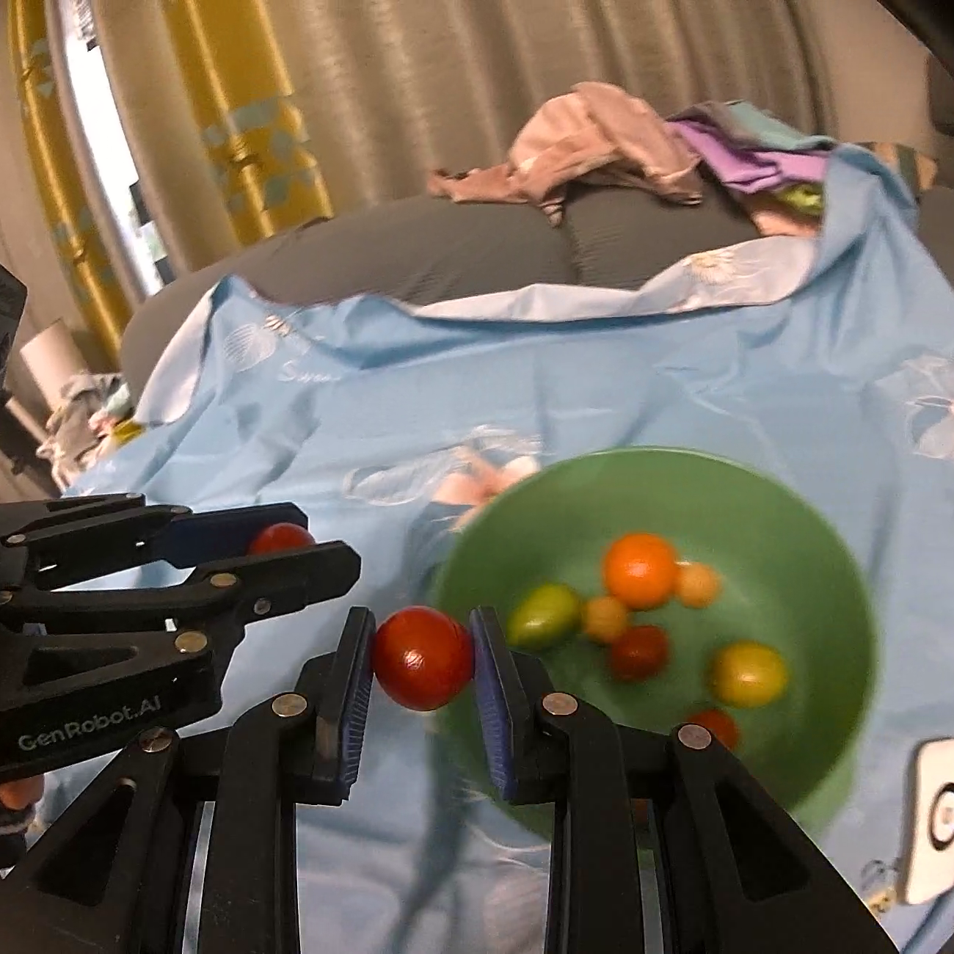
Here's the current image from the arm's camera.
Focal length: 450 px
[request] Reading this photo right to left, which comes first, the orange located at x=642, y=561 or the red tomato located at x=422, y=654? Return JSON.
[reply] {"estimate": "the orange"}
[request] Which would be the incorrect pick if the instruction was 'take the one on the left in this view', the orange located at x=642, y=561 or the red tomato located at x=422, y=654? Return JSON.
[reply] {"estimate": "the orange"}
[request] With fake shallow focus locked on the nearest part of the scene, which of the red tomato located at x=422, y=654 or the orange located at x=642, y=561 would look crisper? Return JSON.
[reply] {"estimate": "the red tomato"}
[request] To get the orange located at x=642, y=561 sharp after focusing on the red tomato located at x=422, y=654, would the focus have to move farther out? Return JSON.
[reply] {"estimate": "yes"}
